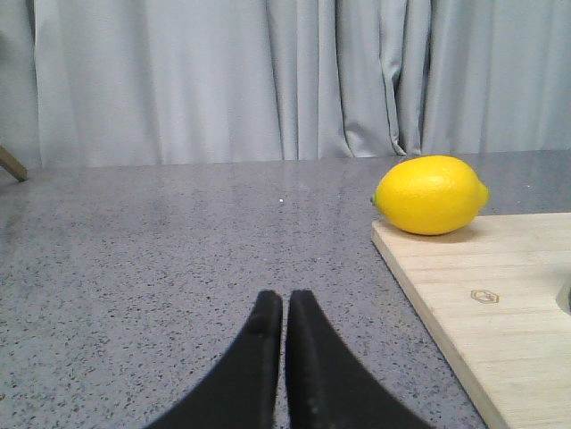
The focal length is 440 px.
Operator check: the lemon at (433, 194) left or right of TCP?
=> Right
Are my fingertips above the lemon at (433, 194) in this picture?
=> No
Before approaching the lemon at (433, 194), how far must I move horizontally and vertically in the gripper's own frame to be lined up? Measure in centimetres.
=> Right by 11.8cm, down by 4.7cm
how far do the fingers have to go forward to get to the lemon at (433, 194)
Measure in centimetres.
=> 22.4cm
